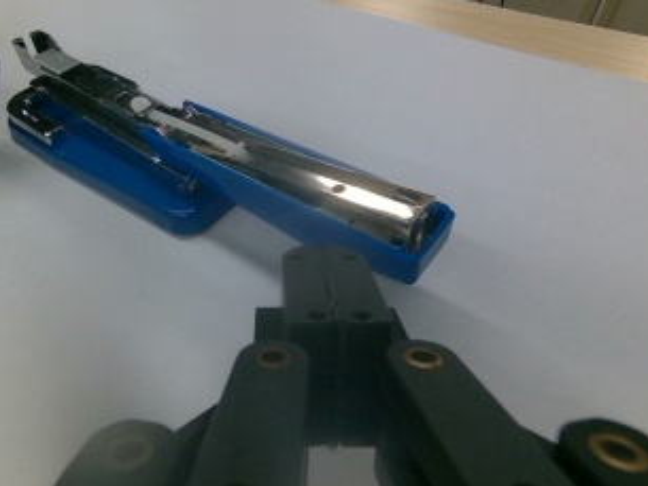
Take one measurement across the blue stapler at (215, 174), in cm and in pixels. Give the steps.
True span: about 4.5 cm
Opposite edges: (191, 233), (238, 122)
Apparent span = sqrt((238 - 191)^2 + (233 - 122)^2) = 121 px
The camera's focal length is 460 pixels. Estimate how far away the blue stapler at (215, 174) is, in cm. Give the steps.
Distance = focal length * true span / apparent span = 460 * 4.5 / 121 = 17.1 cm
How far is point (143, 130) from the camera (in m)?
0.171
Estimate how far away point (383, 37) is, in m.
0.271
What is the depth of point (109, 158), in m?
0.196
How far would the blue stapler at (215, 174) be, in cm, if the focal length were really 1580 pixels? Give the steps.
Distance = focal length * true span / apparent span = 1580 * 4.5 / 121 = 58.8 cm
